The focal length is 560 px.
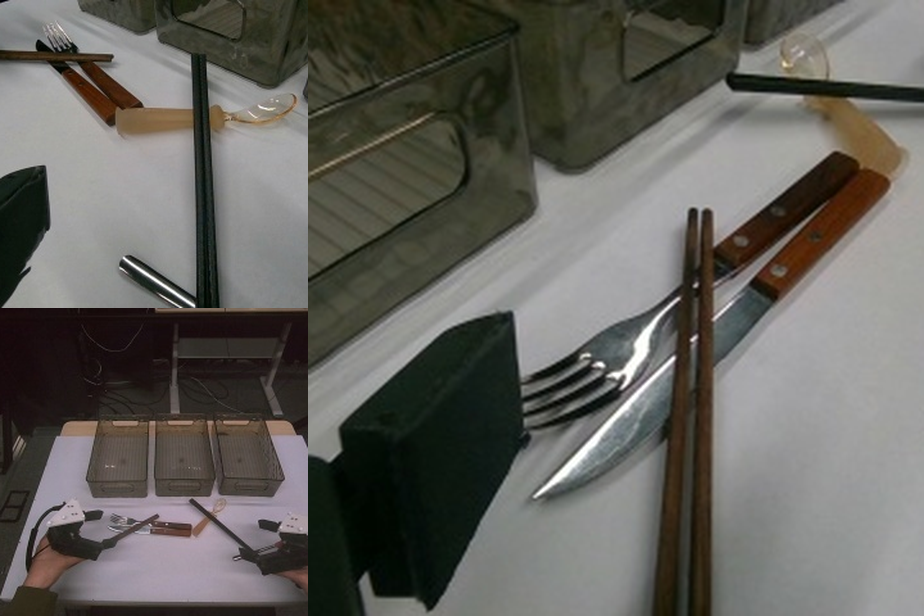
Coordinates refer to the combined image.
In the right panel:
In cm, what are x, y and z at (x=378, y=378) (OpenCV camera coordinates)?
(-7.6, 2.3, 19.0)

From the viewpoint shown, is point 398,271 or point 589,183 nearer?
point 398,271

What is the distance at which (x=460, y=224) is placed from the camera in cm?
21.1

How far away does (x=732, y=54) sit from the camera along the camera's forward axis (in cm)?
31.5

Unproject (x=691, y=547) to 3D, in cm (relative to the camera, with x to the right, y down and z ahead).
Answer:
(2.1, 6.5, 14.8)

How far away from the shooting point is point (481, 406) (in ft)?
0.28

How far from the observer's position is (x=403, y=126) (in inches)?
6.80

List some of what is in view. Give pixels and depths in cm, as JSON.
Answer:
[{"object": "wooden-handled fork", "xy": [627, 347], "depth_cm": 19.3}]

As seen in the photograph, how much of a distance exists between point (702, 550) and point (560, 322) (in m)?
0.09

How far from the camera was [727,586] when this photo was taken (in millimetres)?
144

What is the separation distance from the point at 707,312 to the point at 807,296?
0.04 meters

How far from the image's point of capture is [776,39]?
35.7cm

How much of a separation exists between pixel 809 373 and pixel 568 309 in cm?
8.9

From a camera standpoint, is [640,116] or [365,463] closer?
[365,463]

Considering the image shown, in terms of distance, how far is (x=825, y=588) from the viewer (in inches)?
5.59

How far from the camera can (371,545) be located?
2.79 inches

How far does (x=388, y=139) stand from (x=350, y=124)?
1.2 cm

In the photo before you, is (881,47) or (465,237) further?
(881,47)
